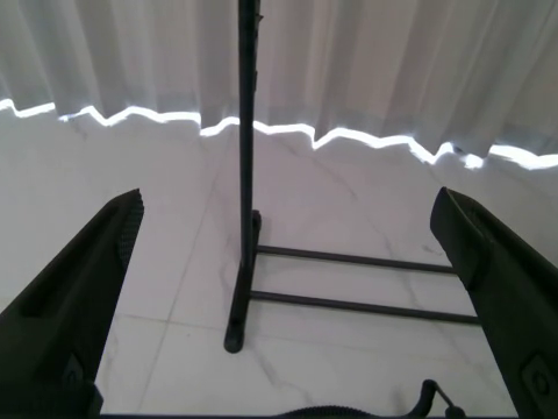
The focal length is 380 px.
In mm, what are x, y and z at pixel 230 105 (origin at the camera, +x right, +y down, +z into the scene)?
(-168, -364, 1310)

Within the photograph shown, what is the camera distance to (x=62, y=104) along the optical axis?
4.361ft

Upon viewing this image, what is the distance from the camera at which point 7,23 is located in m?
1.156

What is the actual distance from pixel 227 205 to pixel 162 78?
0.534 metres

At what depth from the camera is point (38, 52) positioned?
47.25 inches

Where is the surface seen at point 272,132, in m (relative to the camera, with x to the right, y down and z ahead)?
(-0.023, -0.281, 1.373)

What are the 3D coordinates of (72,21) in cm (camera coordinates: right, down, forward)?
(-65.4, -59.7, 114.8)

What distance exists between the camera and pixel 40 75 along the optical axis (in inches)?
50.27

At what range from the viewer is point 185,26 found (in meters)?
1.135

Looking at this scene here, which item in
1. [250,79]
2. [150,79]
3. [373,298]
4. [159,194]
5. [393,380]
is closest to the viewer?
[250,79]

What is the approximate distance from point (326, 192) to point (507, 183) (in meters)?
0.636

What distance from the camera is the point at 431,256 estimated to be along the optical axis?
3.395 ft

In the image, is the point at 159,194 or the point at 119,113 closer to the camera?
the point at 159,194

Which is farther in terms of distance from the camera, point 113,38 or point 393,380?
point 113,38

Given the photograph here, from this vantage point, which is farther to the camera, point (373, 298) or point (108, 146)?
point (108, 146)

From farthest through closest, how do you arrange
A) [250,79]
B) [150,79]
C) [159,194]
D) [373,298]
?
[150,79], [159,194], [373,298], [250,79]

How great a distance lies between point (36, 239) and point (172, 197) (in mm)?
378

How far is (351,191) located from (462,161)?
46.5 centimetres

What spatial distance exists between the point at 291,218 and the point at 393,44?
2.038 feet

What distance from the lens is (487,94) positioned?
4.073 feet

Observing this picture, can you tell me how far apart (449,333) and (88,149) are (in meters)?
1.194

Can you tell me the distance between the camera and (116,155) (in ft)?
4.025

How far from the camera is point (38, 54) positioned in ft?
3.948
